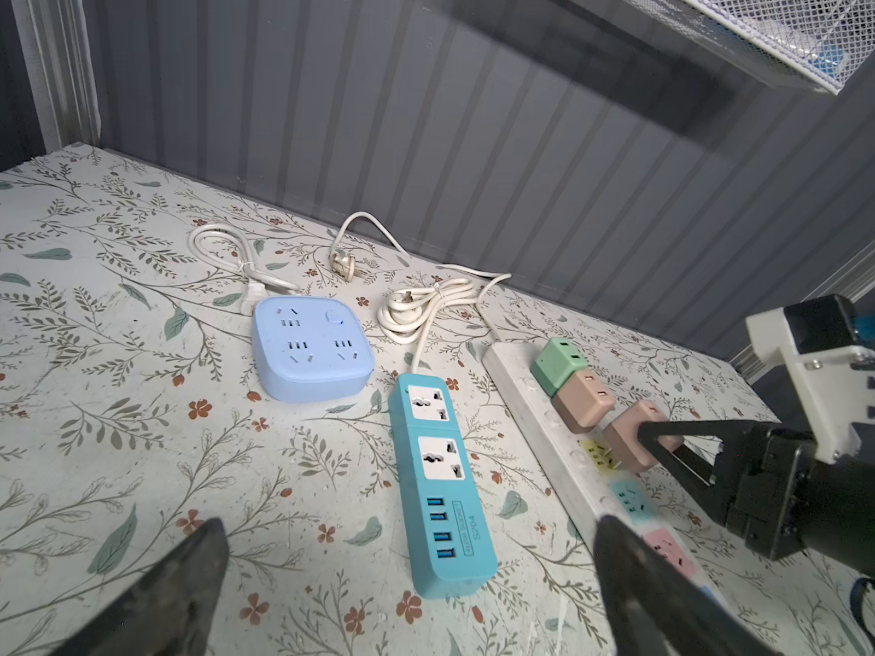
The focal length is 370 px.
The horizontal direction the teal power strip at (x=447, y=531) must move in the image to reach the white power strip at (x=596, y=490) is right.
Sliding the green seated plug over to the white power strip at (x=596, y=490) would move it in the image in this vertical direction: down.
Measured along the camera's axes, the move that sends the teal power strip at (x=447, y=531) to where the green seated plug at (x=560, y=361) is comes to 13 cm right, 10 cm up and 13 cm forward.
